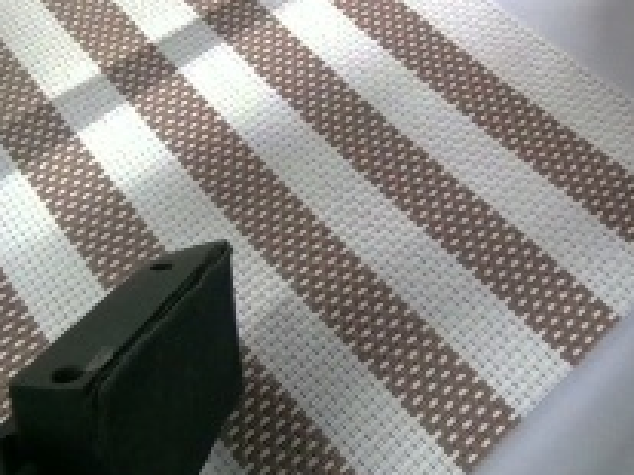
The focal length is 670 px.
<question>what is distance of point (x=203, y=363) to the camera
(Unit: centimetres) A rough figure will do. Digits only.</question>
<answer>8</answer>
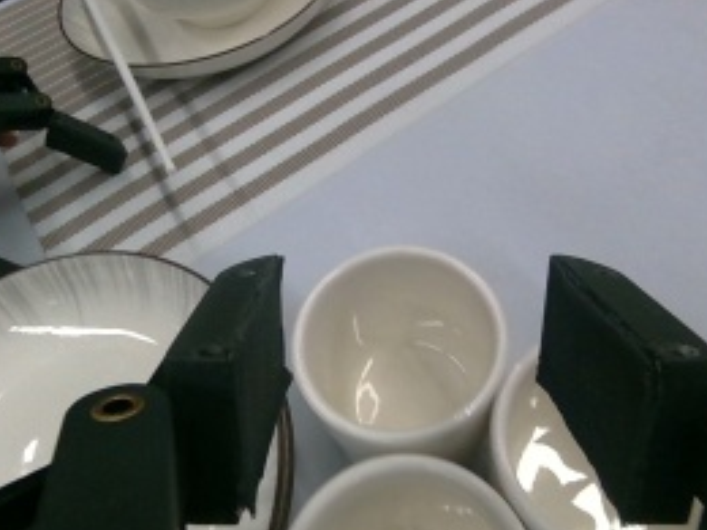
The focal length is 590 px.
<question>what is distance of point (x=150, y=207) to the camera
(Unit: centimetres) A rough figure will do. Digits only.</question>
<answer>31</answer>
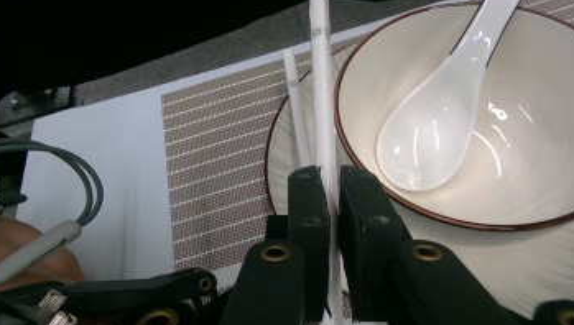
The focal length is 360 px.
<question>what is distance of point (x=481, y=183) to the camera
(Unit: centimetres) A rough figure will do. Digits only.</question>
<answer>18</answer>
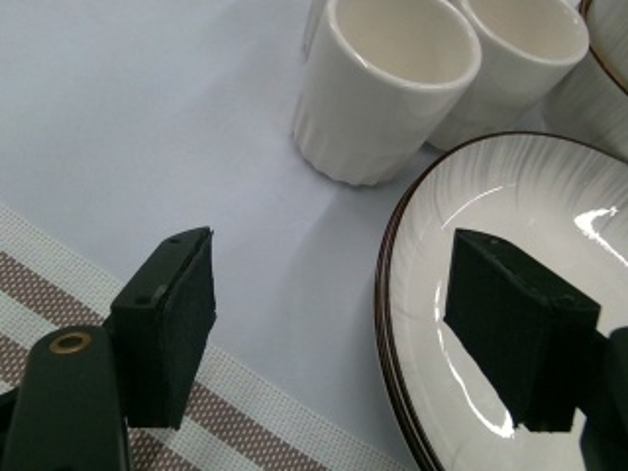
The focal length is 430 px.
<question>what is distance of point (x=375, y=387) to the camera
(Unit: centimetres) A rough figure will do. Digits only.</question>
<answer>17</answer>
